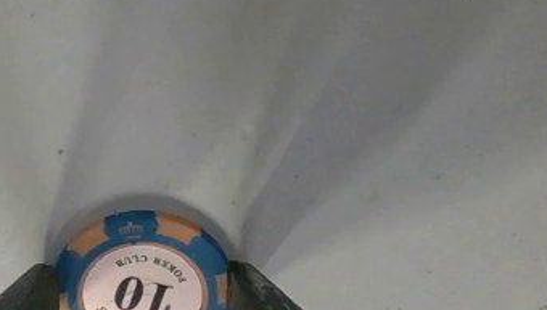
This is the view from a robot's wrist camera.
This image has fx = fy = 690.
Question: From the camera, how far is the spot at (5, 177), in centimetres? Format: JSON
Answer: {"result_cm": 13.2}

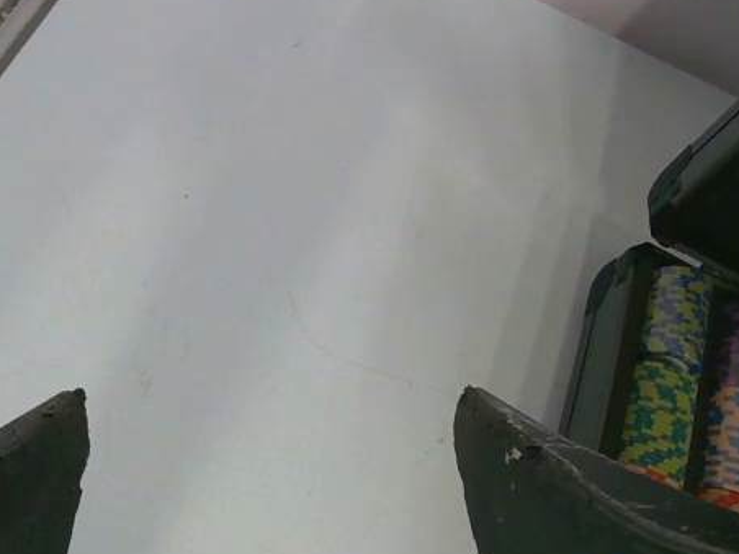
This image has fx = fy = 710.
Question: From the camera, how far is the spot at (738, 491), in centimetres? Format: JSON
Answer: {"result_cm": 40.8}

